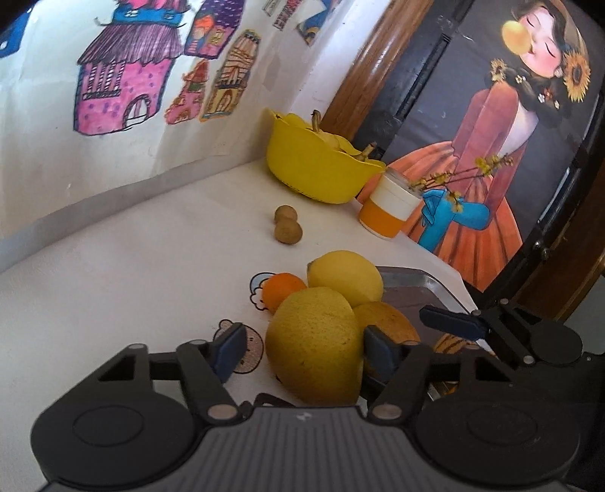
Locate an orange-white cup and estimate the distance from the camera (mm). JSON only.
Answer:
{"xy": [390, 211], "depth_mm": 434}

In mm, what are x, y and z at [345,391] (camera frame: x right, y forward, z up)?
(20, 128, -65)

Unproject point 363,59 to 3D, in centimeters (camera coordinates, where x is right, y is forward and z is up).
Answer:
(11.6, 43.8, 39.9)

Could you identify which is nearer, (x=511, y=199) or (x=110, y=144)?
(x=110, y=144)

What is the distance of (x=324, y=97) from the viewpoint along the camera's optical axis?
0.496m

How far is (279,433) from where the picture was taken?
1.98 inches

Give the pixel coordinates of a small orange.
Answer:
(281, 289)

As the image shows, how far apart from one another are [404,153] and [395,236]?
0.373 meters

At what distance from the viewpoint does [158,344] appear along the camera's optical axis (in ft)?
0.422

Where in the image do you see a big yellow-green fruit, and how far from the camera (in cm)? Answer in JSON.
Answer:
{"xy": [314, 340], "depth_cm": 12.8}

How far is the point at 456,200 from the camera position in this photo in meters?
0.383

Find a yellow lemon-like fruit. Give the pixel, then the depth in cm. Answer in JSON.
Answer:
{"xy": [343, 276], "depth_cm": 20.1}

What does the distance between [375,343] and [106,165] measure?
186 mm

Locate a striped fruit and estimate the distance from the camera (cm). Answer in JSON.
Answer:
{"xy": [450, 344], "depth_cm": 20.7}

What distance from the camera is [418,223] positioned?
801 mm

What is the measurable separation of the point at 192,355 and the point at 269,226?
0.730 ft

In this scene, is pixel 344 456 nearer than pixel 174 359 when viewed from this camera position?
Yes

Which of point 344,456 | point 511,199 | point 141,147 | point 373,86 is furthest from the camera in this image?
point 511,199

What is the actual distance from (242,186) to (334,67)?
342mm

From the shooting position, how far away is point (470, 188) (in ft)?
2.357

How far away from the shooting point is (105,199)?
157 millimetres

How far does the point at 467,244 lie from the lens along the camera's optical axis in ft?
2.633
